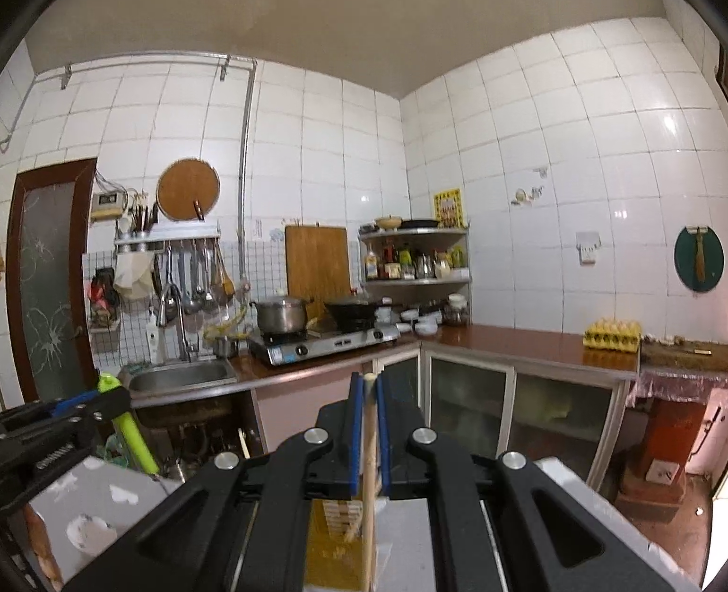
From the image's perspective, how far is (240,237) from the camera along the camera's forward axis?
1496mm

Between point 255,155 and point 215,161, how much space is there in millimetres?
247

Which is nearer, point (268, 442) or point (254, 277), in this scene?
point (268, 442)

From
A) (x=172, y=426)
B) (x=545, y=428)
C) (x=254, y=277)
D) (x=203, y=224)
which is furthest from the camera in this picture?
(x=254, y=277)

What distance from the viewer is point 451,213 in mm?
1969

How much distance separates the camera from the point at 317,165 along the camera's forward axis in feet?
5.863

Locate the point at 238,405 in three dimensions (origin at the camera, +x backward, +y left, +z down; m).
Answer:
(-1.092, 0.531, 0.459)

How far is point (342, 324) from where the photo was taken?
1543mm

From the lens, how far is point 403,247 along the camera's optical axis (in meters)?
2.005

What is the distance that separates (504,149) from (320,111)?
4.229 feet

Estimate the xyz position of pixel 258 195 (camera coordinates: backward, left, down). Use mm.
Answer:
(-1561, 615, -587)

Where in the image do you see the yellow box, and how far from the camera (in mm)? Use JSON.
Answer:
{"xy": [329, 551], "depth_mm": 209}

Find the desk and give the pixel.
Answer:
[83,494]

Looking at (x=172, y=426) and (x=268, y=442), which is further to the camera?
(x=268, y=442)

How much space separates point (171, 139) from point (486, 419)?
2253 millimetres

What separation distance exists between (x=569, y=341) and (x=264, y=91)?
2.353m

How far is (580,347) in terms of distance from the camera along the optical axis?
3.492 ft

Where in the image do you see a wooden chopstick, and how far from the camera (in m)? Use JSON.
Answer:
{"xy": [369, 466], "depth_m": 0.105}

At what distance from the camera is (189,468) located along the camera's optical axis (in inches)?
39.81

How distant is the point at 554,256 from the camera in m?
1.395
